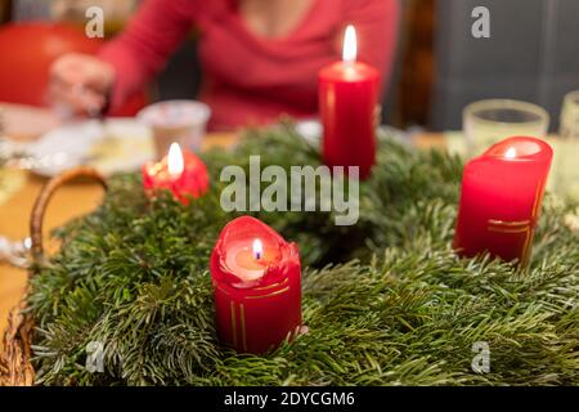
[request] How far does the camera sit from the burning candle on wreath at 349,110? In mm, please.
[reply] 983 millimeters.
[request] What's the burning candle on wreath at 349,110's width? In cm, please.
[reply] 4.8 centimeters.
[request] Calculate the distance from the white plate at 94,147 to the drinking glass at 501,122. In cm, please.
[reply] 46.6 centimeters.
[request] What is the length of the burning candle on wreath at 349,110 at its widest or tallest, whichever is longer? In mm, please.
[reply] 132 millimeters.
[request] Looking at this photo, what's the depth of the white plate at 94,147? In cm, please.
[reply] 130.5 centimeters.
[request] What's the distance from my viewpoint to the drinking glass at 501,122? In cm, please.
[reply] 115.3 centimeters.
